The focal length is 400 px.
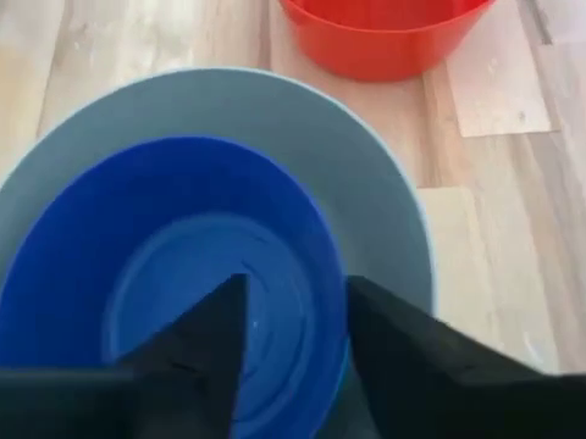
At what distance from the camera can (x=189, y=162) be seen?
151mm

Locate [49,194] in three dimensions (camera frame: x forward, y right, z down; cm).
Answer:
(15.0, -9.7, -1.0)

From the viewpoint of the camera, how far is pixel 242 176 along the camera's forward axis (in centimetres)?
15.0

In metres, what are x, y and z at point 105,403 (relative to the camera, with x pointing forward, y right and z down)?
(0.033, -0.016, 0.016)

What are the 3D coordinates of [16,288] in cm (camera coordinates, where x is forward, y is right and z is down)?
(13.1, -9.7, 2.4)

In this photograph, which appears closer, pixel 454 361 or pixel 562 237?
pixel 454 361

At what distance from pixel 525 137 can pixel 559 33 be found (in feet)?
0.218

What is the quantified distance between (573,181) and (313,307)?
13.4 cm

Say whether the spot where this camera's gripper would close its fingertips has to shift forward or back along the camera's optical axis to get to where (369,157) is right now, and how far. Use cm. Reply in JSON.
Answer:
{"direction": "forward", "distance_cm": 3.0}

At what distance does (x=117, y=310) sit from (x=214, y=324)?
0.361 feet

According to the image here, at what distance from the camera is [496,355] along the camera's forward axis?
0.216 feet

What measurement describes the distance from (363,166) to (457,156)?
0.075 meters

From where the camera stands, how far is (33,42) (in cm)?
24.4

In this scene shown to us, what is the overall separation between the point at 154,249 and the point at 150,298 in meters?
0.021

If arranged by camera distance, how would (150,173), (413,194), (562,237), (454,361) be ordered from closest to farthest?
(454,361)
(413,194)
(150,173)
(562,237)

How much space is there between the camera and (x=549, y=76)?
0.207 m

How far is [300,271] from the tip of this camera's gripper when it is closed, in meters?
0.053

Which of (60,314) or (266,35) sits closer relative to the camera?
(60,314)

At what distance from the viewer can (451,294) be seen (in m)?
0.174

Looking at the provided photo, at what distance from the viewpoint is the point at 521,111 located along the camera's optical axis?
202 mm

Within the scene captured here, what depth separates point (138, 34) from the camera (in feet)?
0.785

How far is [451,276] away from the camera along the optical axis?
0.177 metres

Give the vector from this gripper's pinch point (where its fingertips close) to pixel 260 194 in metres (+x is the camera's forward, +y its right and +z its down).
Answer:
(0.044, -0.016, -0.029)

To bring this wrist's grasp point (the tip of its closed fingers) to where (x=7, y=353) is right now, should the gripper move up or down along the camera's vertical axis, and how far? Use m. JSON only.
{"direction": "down", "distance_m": 0.025}

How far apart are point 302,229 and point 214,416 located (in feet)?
0.287

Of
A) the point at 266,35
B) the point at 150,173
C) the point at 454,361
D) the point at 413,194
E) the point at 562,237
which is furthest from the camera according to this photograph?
the point at 266,35

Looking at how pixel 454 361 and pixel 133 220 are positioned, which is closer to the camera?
pixel 454 361
